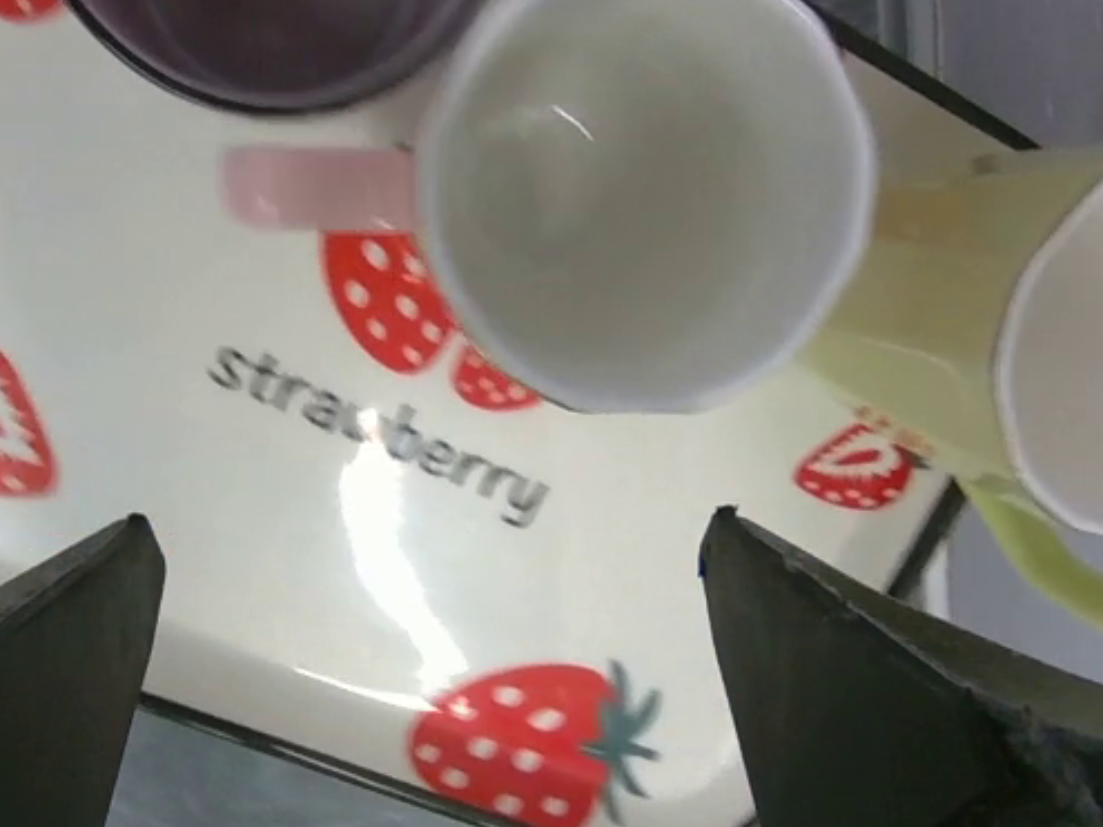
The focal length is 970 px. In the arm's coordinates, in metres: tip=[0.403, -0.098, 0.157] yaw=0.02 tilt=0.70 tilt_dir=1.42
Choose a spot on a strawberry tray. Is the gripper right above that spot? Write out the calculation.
Strawberry tray: at (23, 357)
Spot straight below the gripper: (369, 390)
Error right in the picture ≈ -0.098 m
Error up in the picture ≈ 0.012 m
Picture right, in the arm's axes = (cos(yaw), sin(yaw)) = (cos(0.02), sin(0.02)) = (1.000, 0.020)
Picture up, in the arm's axes = (-sin(yaw), cos(yaw)) = (-0.020, 1.000)
Move = error right × picture right + error up × picture up = -0.098 × (1.000, 0.020) + 0.012 × (-0.020, 1.000) = (-0.098, 0.010) m
Target = tip + move = (0.403, -0.098) + (-0.098, 0.010) = (0.305, -0.088) m
Distance to move = √((-0.098)² + 0.010²) = 0.099 m
Lined up (within 0.02 m)? 0.099 ≥ 0.02, so no
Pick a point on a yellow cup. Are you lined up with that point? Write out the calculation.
Yellow cup: at (1092, 326)
Spot straight below the gripper: (369, 390)
Error right in the picture ≈ 0.152 m
Error up in the picture ≈ 0.026 m
Picture right, in the arm's axes = (cos(yaw), sin(yaw)) = (cos(0.02), sin(0.02)) = (1.000, 0.020)
Picture up, in the arm's axes = (-sin(yaw), cos(yaw)) = (-0.020, 1.000)
Move = error right × picture right + error up × picture up = 0.152 × (1.000, 0.020) + 0.026 × (-0.020, 1.000) = (0.151, 0.029) m
Target = tip + move = (0.403, -0.098) + (0.151, 0.029) = (0.554, -0.069) m
Distance to move = √(0.151² + 0.029²) = 0.154 m
Lined up (within 0.02 m)? 0.154 ≥ 0.02, so no
